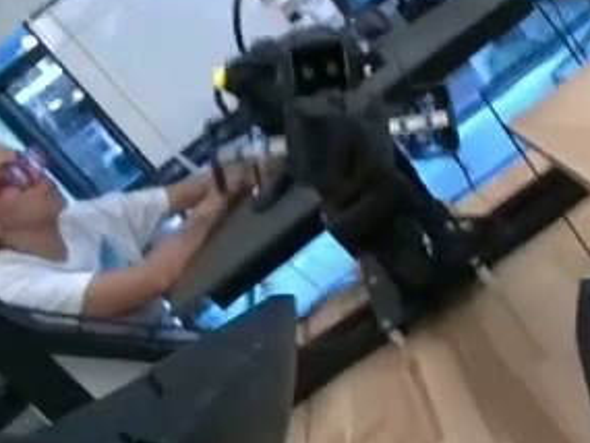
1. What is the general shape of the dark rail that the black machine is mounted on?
Long and straight
2. What's the length of the vector from the person at pixel (52, 234) to the spot at (34, 1)? Answer in a sentence.
A string stretched from the person at pixel (52, 234) to the spot at (34, 1) would measure 2.04 meters.
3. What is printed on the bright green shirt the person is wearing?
The person's shirt is white, not bright green.
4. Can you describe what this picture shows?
A blurry, tilted view shows a black robotic device above a wooden surface, with a person in glasses and a white top reaching forward on the left.
5. Say the depth of the person at pixel (52, 234). Answer in a sentence.
From the viewpoint of this photo, the person at pixel (52, 234) is 1.38 meters away.
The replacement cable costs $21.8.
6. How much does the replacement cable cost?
The replacement cable costs $21.8.
7. Depth of the spot at (359, 100) from the viewer? Answer in a sentence.
From the look of it, the spot at (359, 100) is 0.48 meters from the camera.
